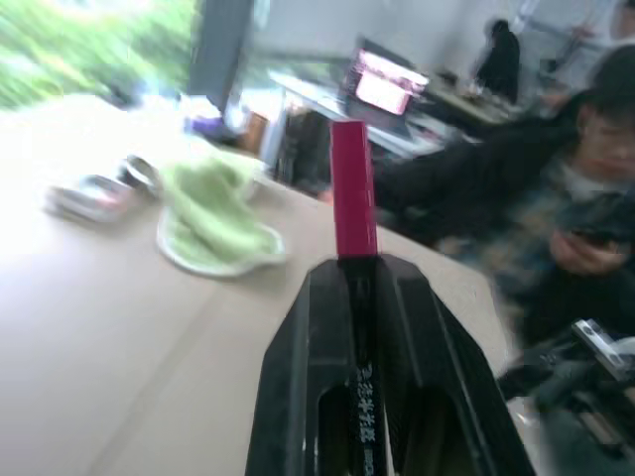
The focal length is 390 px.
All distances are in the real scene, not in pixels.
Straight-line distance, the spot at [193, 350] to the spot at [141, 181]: 22.9 cm.
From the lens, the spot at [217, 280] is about 40.1 cm away.
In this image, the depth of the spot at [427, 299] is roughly 7.2 cm.
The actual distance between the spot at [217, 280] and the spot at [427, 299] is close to 35.3 cm.
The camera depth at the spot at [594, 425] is 24.4 cm.
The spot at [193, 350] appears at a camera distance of 32.4 cm.
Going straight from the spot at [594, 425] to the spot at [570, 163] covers 76.9 cm.
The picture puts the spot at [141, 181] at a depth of 45.3 cm.
